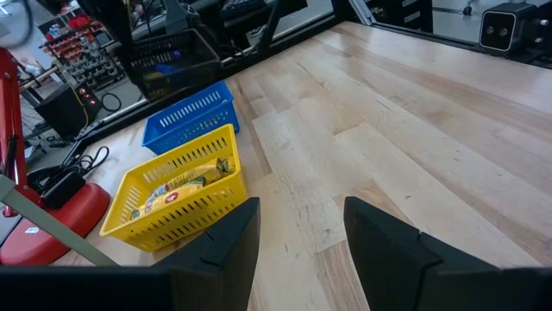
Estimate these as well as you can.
(1) What margin of depth does point x=459, y=27 have over point x=328, y=144?
A) 945 mm
B) 1890 mm
Solution: B
(2) Find the depth of point x=526, y=199.
A) 398 mm
B) 205 mm
Solution: B
(3) Tell me how far into the scene point x=179, y=15 sits, measured from the camera.
A) 622 mm
B) 298 mm
Solution: A
